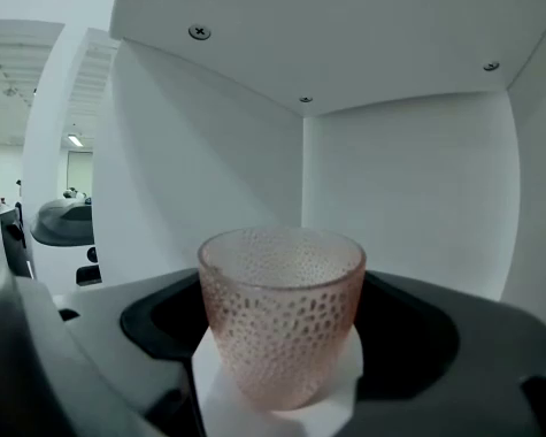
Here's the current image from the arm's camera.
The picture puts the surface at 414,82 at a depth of 4 inches.
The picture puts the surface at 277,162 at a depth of 7 inches.
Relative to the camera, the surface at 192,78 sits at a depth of 4 inches.
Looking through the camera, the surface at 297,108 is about 7 inches away.
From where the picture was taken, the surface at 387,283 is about 3 inches away.
